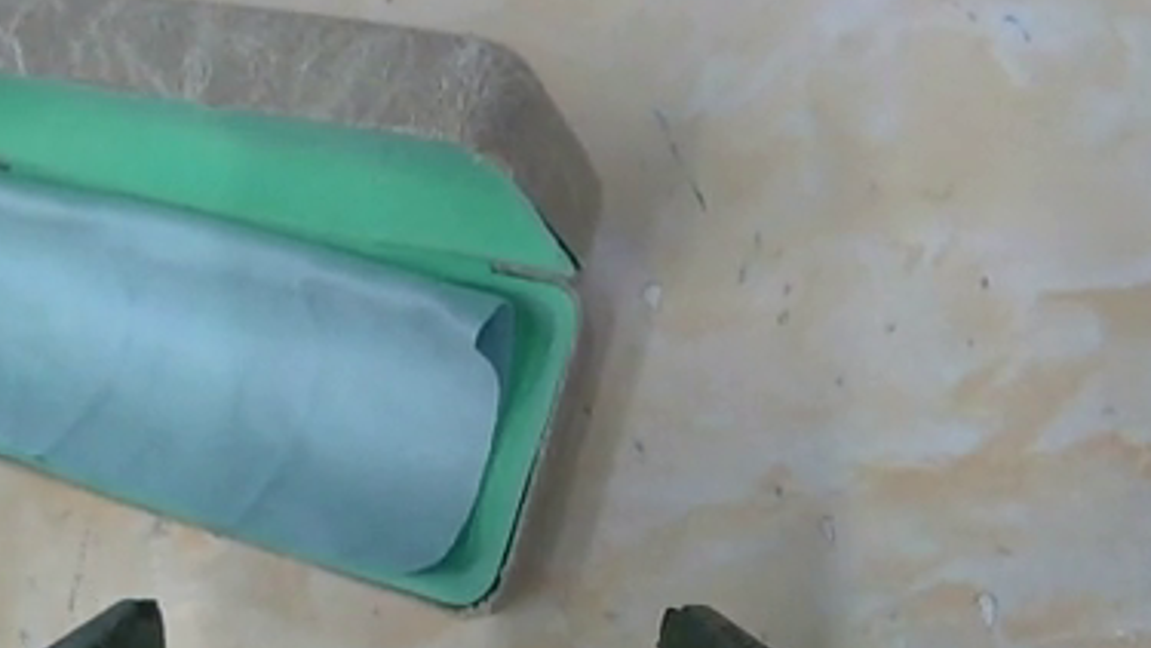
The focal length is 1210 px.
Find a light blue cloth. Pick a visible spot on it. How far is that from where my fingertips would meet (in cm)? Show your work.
Where the fingertips would meet: pixel (411, 627), depth ≈ 14.9 cm
Light blue cloth: pixel (290, 394), depth ≈ 25.2 cm
Forward = object depth − fingertip depth = 25.2 − 14.9 = 10.3 cm
Right of the fingertips ≈ -2.8 cm
Down from the fingertips ≈ -3.5 cm
Distance = √(forward² + right² + down²) = √(10.3² + (-2.8)² + (-3.5)²) = 11.2 cm
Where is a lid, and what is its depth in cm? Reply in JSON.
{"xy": [357, 133], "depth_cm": 17.2}
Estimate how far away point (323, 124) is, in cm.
17.3
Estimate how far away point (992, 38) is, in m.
0.224
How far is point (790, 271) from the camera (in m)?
0.229
